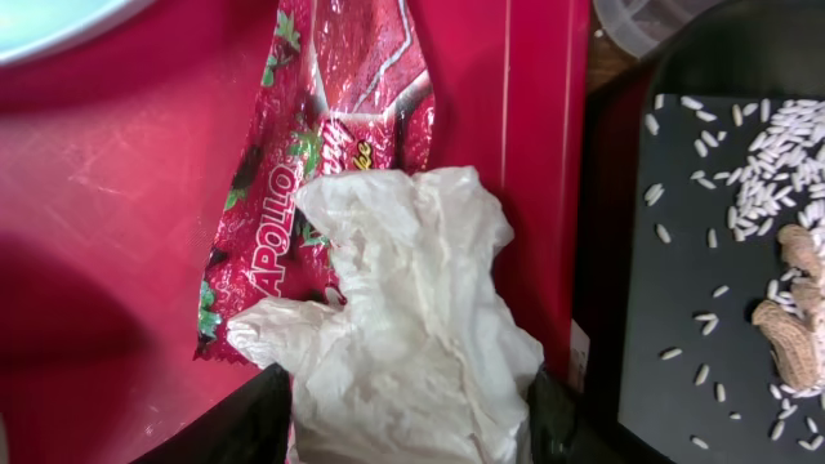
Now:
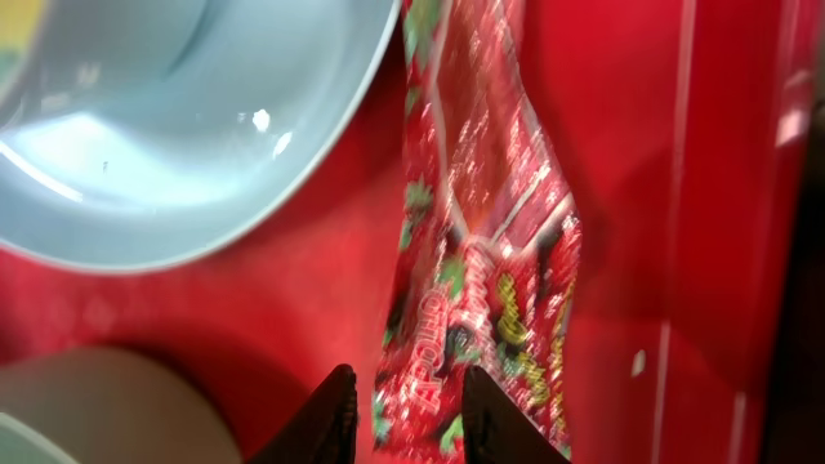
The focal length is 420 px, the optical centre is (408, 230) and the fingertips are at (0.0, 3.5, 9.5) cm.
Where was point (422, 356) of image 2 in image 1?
[264, 242]
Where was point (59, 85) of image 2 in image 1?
out of view
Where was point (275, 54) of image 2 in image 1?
out of view
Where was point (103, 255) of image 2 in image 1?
out of view
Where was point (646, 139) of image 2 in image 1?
[486, 35]
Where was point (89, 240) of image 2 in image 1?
out of view
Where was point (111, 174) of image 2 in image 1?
out of view
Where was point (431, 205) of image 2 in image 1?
[297, 62]
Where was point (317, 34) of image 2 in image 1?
out of view
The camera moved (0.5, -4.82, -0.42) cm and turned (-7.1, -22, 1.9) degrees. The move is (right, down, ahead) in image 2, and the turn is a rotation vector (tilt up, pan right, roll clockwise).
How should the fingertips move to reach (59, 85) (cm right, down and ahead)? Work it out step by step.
Match in image 1: out of view, so can't triangulate
Depth ≈ 8.2 cm
Right of the camera = (x − centre x) × depth ÷ focal length = (59 − 408) × 8.2 ÷ 420 = -6.8 cm
Down from the camera = (y − centre y) × depth ÷ focal length = (85 − 230) × 8.2 ÷ 420 = -2.8 cm
Offset = (right, down, depth) − fingertips = (-6.8, -2.8, 8.2) − (0.0, 3.5, 9.5) = (-6.8, -6.3, -1.3) cm
If I closed now, would that point be between the fingertips? no
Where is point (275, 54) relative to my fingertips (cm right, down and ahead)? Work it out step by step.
Match in image 1: out of view, so can't triangulate
Depth ≈ 10.7 cm
Right of the camera = (x − centre x) × depth ÷ focal length = (275 − 408) × 10.7 ÷ 420 = -3.4 cm
Down from the camera = (y − centre y) × depth ÷ focal length = (54 − 230) × 10.7 ÷ 420 = -4.5 cm
Offset = (right, down, depth) − fingertips = (-3.4, -4.5, 10.7) − (0.0, 3.5, 9.5) = (-3.4, -8.0, 1.2) cm
If I closed now, would that point be between the fingertips? no
